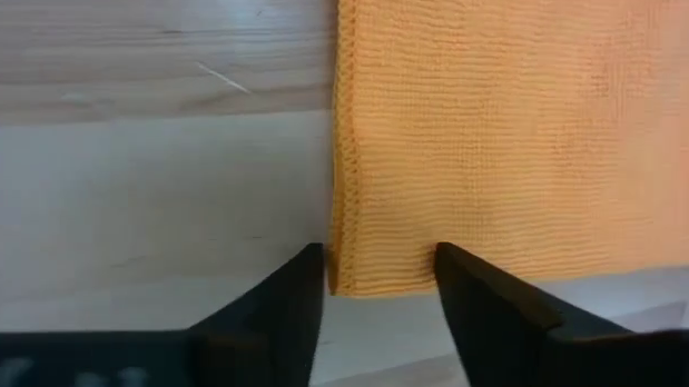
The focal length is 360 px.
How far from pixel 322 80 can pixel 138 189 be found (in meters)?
0.054

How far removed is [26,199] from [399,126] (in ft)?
0.308

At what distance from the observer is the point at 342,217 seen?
100 millimetres

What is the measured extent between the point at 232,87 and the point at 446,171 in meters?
0.064

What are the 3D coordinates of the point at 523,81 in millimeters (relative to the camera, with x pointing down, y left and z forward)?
(-34, -54, 108)

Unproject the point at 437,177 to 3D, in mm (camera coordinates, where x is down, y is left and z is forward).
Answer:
(-5, -27, 106)

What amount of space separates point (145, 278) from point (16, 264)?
2.9 centimetres

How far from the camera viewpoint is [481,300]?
0.251 feet

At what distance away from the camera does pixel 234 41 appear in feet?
0.290

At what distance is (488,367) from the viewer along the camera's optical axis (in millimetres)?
74

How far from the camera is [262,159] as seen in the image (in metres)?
0.096

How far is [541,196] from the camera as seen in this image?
117 millimetres

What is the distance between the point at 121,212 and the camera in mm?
90

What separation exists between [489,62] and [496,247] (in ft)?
0.186

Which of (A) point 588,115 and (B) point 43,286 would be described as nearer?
(B) point 43,286

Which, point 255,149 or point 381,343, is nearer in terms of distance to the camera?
point 255,149

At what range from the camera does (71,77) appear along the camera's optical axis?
0.082m

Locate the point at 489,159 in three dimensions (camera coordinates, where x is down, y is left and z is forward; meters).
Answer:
(-0.010, -0.044, 0.110)

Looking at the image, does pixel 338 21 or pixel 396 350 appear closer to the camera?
pixel 338 21

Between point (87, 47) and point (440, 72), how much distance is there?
0.286 feet

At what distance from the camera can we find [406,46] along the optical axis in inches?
3.77
